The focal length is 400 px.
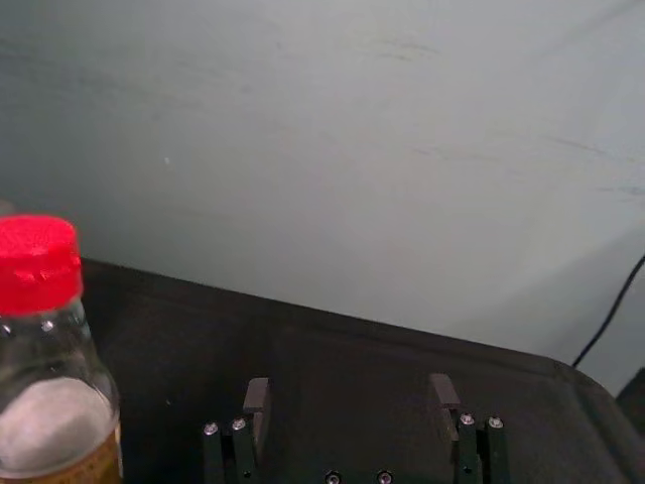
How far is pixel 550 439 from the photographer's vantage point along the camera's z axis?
0.325 meters

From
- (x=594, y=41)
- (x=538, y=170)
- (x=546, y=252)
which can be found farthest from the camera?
(x=546, y=252)

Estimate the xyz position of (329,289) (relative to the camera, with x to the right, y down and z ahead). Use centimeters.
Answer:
(1.4, 9.1, 77.0)

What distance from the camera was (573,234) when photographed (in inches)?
26.22

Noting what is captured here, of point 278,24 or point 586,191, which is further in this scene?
point 586,191

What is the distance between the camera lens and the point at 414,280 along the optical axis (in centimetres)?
74.1

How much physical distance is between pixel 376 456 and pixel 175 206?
590mm

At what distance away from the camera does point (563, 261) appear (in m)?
0.689

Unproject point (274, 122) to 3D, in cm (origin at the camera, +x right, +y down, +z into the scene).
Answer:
(-7.7, -19.7, 65.0)

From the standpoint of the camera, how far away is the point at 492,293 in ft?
2.403

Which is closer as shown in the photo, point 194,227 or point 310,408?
point 310,408

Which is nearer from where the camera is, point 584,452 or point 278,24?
point 584,452

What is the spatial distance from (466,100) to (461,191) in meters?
0.144

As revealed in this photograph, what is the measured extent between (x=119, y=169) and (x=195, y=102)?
197 millimetres

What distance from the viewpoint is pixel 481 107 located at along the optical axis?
0.603 metres

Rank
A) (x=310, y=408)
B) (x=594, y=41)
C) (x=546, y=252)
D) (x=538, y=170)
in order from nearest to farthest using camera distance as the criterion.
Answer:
1. (x=310, y=408)
2. (x=594, y=41)
3. (x=538, y=170)
4. (x=546, y=252)

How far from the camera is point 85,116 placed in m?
0.681

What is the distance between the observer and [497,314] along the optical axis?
2.462ft

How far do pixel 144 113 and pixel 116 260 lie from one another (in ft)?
1.004

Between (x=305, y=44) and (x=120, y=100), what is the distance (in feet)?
1.073

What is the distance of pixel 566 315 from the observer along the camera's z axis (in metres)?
0.733

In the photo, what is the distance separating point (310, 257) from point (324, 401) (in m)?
0.445

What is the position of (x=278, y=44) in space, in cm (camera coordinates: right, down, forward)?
(-6.6, -30.2, 60.2)
